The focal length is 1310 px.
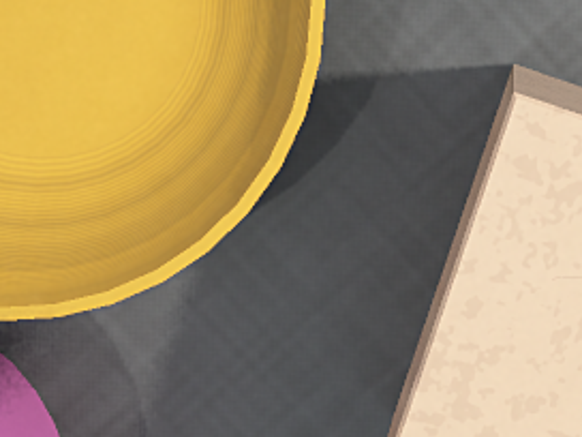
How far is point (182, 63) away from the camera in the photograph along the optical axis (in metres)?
0.315

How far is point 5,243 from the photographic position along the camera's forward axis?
1.040 ft

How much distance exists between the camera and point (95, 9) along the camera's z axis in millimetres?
316

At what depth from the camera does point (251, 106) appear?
0.301 metres

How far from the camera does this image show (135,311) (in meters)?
0.332
